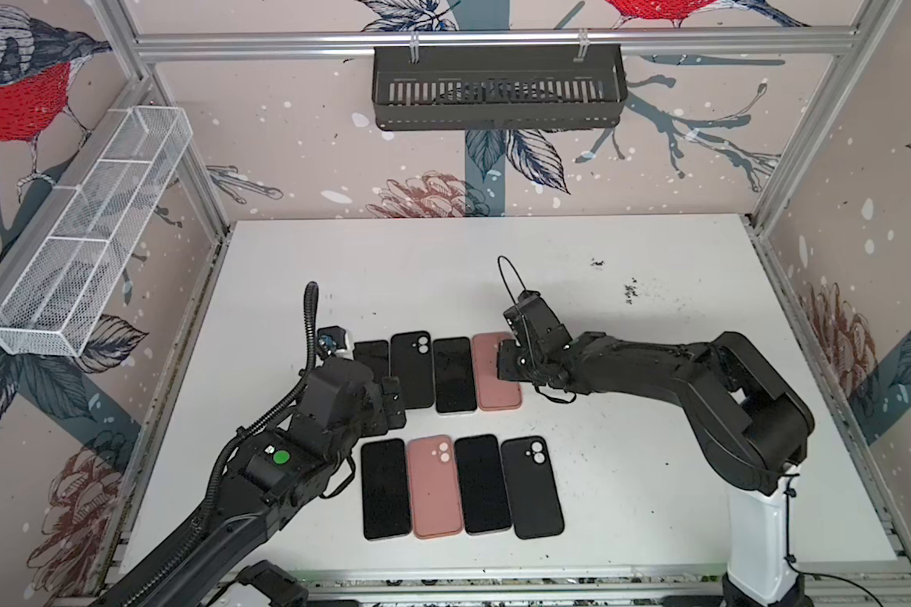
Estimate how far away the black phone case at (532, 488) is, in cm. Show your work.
Actual span ≈ 14.9 cm
Endpoints: (523, 437), (540, 538)
Span in pixels = √((540 - 523)² + (538 - 437)²) = 102 px
Focal length ≈ 570 px
Distance from the camera = focal length × actual span / span in pixels = 570 × 14.9 / 102 = 83.3 cm
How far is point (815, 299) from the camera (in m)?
1.10
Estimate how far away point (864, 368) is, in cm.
96.5
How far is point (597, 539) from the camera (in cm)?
82.4
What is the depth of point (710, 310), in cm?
109.5
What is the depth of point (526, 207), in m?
1.27
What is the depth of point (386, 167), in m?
1.20
